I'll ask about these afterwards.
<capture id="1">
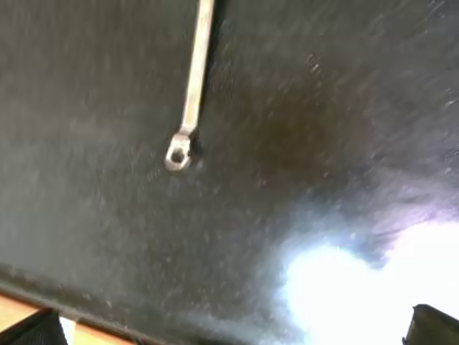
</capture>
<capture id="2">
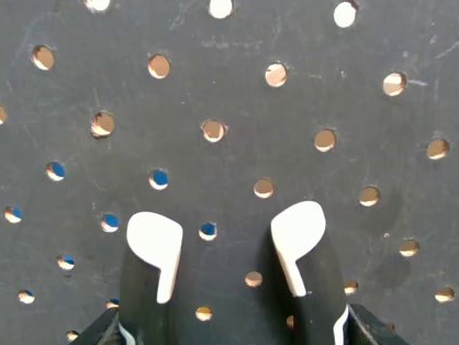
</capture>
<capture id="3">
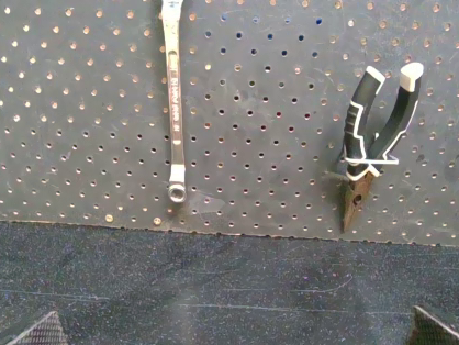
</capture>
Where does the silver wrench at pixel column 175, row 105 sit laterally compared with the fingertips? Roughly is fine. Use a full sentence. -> Seen from the wrist camera, the silver wrench at pixel column 175, row 105 is offset from the fingertips by 0.06 m to the left.
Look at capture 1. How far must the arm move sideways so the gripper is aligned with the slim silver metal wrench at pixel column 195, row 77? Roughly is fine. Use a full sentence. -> In the left-right direction, the slim silver metal wrench at pixel column 195, row 77 is displaced from the claw by 0.04 m to the left.
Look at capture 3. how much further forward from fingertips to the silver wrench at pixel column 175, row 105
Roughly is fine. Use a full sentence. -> In the gripper's forward direction, the gap from the tips to the silver wrench at pixel column 175, row 105 measures 0.24 m.
